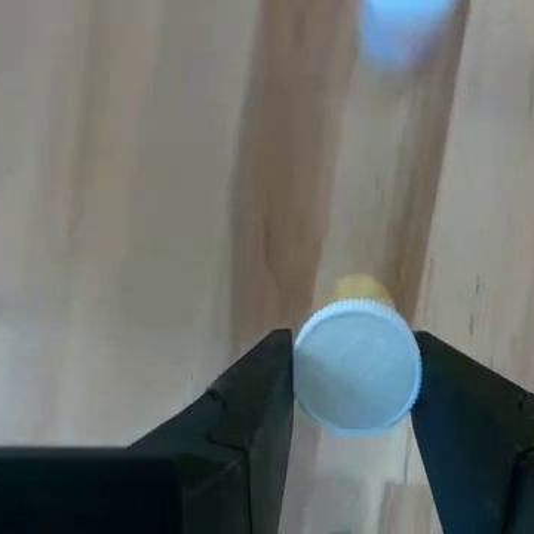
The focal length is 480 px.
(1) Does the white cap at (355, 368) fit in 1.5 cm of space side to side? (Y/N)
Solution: N
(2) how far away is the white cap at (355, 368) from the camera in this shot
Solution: 3.6 in
